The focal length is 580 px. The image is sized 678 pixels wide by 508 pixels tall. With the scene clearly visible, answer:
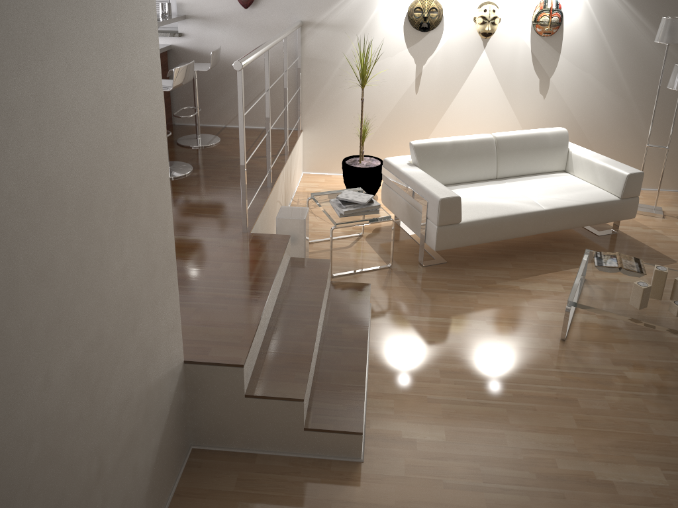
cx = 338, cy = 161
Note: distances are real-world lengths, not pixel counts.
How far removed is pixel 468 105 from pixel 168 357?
157 inches

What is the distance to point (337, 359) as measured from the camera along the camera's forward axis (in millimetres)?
2889

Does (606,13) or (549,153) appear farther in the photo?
(606,13)

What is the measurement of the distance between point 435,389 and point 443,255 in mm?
1445

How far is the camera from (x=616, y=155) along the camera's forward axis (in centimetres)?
552

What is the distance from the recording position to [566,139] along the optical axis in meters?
4.86

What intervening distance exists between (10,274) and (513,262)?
358cm

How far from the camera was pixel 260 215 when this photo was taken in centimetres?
384

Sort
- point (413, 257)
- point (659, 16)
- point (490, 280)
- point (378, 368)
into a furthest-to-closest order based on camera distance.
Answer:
point (659, 16) → point (413, 257) → point (490, 280) → point (378, 368)

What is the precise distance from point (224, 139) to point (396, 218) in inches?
69.5

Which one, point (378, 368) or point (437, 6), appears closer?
point (378, 368)

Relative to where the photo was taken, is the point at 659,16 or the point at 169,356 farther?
the point at 659,16

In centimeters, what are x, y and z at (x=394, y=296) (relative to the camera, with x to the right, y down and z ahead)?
(36, 87, 373)

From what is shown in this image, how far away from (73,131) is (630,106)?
17.0 ft

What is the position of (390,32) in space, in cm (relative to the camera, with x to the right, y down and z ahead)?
(47, -119, 532)

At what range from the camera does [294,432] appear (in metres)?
2.47

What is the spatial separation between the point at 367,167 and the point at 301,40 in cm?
136

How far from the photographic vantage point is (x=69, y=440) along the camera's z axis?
150 cm

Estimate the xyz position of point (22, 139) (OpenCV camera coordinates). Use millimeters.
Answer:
(-680, -46, 1247)

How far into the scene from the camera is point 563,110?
5.43m

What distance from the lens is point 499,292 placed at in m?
3.80

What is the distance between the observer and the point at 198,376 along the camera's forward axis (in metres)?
2.42

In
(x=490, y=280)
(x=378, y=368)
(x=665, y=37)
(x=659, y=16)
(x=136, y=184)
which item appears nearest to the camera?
(x=136, y=184)
